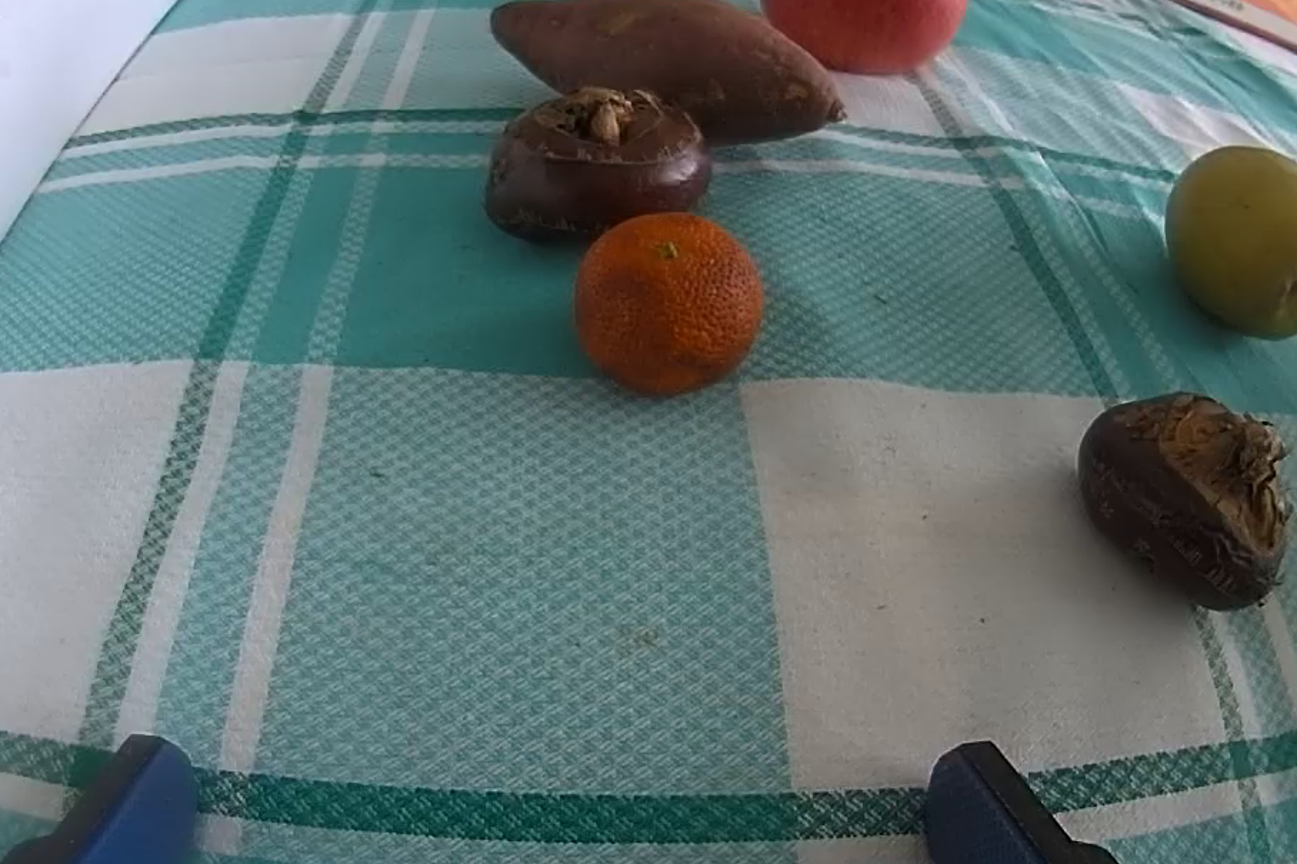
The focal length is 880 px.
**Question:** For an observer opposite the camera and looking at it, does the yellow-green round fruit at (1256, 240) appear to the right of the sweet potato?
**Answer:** no

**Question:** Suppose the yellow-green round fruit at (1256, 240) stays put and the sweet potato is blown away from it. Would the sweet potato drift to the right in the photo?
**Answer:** no

